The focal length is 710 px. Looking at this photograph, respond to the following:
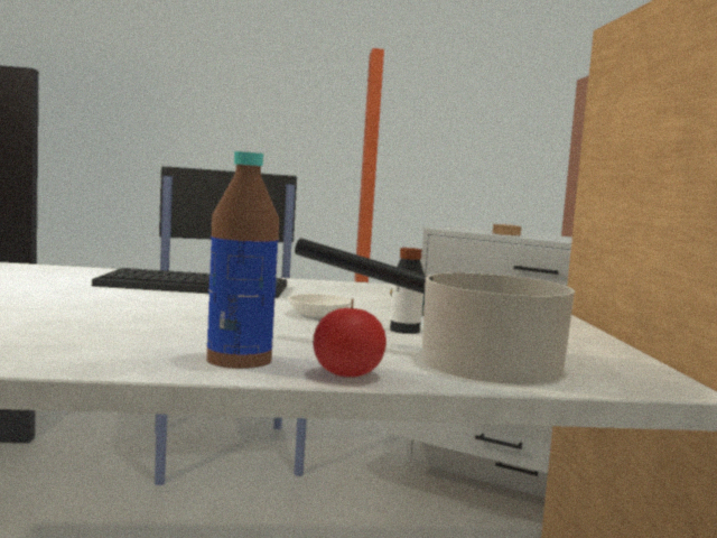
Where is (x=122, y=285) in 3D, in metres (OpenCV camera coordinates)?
(-0.380, 0.026, 1.162)

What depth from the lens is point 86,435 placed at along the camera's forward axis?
7.404 feet

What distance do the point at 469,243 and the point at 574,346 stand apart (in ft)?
3.582

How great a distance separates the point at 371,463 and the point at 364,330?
1547mm

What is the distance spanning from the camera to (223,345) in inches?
28.98

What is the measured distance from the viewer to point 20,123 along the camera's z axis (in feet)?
6.714

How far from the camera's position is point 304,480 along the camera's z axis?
2.010 metres

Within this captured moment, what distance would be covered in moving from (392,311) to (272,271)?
0.262 metres

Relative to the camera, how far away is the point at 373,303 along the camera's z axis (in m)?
1.180

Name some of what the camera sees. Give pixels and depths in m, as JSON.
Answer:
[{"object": "bottle", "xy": [406, 298], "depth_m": 0.949}, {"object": "bowl", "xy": [318, 299], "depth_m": 1.083}, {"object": "pot", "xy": [477, 319], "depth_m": 0.738}]

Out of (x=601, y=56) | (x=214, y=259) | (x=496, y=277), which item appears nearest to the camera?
(x=214, y=259)

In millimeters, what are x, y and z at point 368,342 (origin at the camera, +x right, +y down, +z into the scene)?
(10, 73, 700)

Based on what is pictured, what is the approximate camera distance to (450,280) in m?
0.877

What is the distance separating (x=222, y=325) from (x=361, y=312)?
144 mm

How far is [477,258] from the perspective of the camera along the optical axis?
6.588 ft

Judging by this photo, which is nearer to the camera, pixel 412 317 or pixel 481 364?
pixel 481 364

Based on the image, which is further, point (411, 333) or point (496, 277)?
point (411, 333)

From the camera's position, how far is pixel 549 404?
70.0 cm
